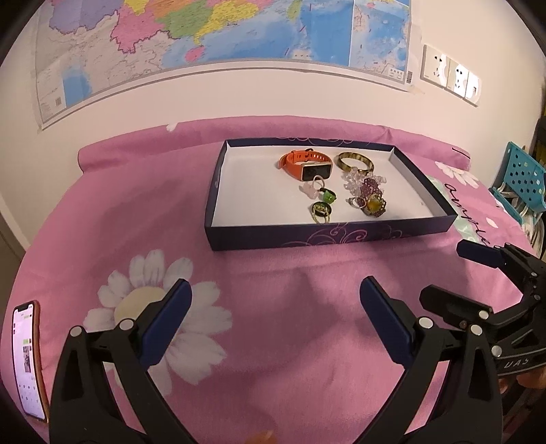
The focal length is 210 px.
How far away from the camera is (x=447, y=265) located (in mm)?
176

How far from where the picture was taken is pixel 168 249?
184mm

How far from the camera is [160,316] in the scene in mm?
74

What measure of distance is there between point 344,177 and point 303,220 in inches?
4.38

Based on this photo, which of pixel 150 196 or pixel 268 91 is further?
pixel 268 91

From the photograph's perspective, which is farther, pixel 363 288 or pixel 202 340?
pixel 202 340

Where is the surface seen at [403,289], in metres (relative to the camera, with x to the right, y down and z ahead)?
(0.119, 0.064, 0.161)

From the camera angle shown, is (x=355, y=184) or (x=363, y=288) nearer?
(x=363, y=288)

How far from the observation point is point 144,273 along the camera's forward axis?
163mm

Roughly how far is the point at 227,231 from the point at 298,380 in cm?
12.8

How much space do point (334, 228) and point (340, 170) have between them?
14.8 cm

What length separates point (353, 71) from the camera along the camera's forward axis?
0.984 feet

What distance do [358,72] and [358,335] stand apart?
0.413 m

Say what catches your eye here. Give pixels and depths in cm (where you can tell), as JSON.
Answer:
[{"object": "pink flowered blanket", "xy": [259, 307], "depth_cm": 15.1}, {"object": "amber brooch", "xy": [374, 205], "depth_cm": 22.7}, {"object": "orange smartwatch", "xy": [307, 166], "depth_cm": 25.4}, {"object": "shallow dark-blue box", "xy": [293, 237], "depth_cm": 18.4}, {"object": "teal perforated basket", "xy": [519, 178]}, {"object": "lit phone", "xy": [29, 359]}]

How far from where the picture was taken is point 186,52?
0.832 feet

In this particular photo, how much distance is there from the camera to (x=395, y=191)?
268 mm

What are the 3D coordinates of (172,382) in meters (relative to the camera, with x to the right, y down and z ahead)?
(-0.071, 0.113, 0.100)

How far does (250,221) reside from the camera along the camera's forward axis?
21.4 centimetres
